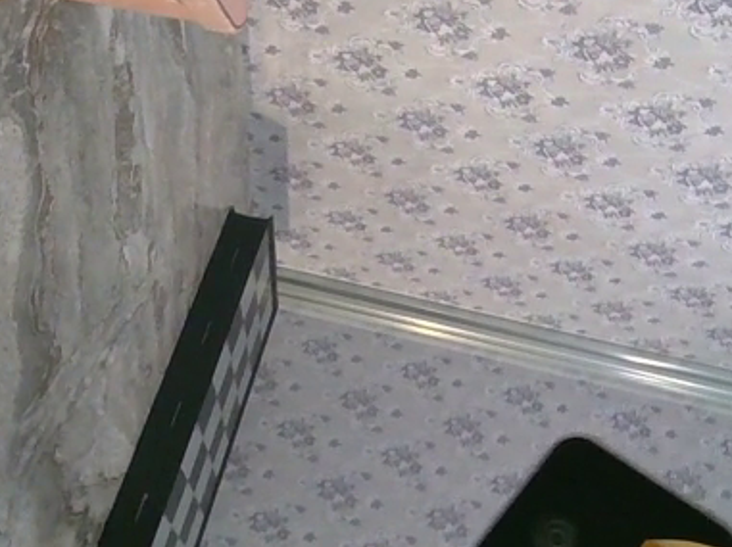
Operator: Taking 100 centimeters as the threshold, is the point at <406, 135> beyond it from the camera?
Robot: no
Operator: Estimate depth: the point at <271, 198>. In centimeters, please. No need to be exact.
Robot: approx. 87 centimeters
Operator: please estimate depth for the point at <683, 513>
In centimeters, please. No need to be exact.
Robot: approx. 14 centimeters
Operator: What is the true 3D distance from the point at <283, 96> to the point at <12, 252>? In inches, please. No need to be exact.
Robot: approx. 17 inches
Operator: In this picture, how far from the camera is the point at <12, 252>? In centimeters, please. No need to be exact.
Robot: approx. 34 centimeters
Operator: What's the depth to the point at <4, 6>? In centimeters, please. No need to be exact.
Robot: approx. 30 centimeters
